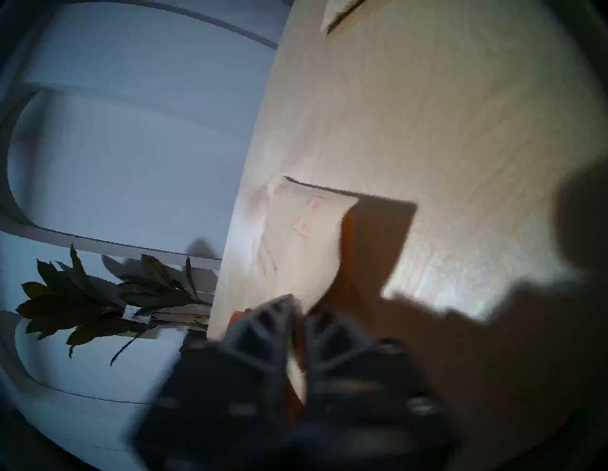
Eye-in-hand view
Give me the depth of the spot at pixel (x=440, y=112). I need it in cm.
approximately 9 centimeters
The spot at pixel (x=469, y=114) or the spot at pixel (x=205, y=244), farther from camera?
the spot at pixel (x=205, y=244)
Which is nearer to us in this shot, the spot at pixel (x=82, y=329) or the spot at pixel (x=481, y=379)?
the spot at pixel (x=481, y=379)
